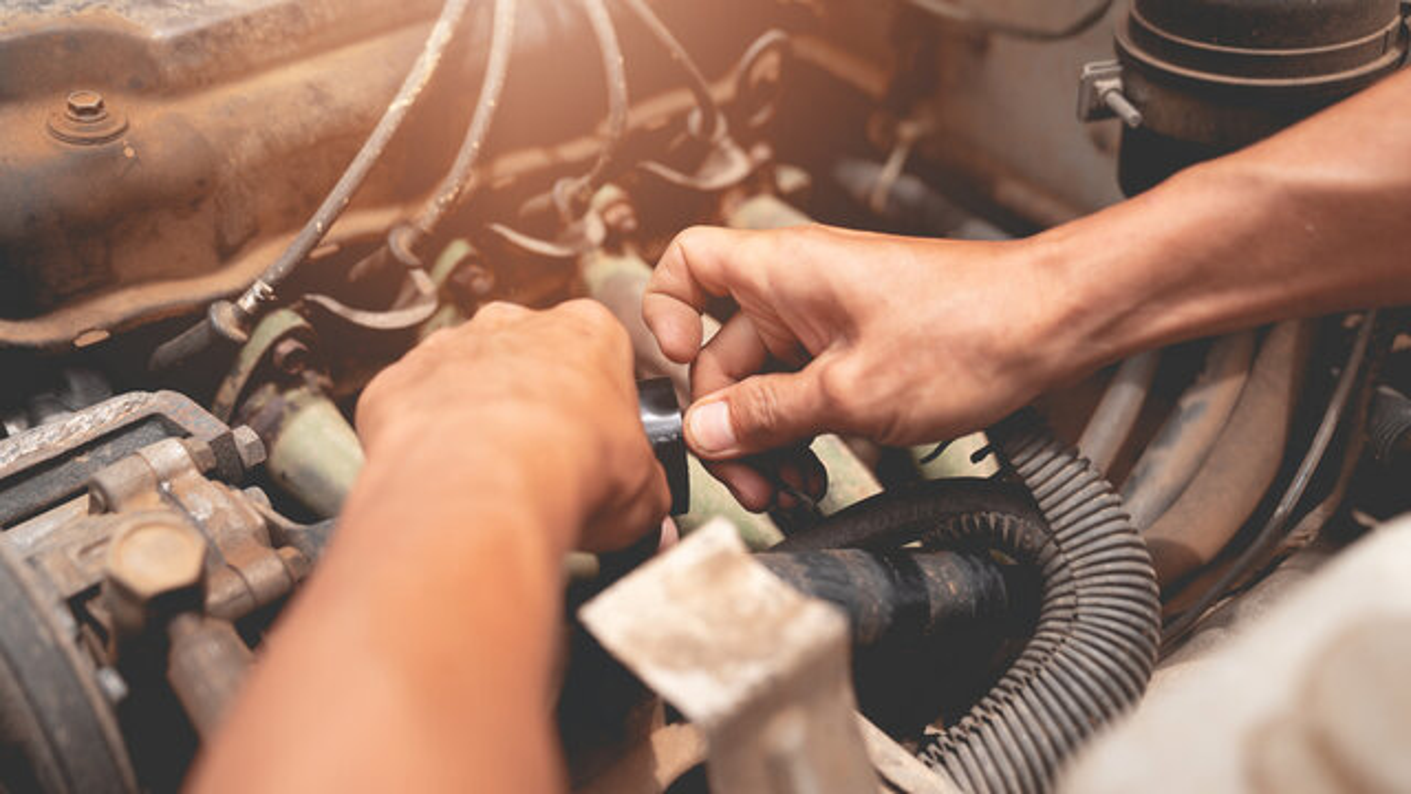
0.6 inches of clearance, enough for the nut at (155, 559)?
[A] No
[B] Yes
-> A
